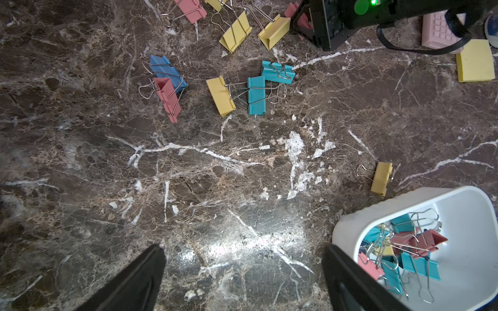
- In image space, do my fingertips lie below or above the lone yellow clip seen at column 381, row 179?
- Below.
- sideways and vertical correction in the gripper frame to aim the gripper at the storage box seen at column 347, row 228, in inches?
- Right 6.0 in, down 4.6 in.
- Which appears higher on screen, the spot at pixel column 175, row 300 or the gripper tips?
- The gripper tips.
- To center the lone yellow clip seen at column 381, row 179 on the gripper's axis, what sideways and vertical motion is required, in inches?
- Right 9.1 in, down 3.1 in.
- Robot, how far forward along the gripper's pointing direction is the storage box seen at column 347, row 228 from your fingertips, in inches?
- About 4.7 in.
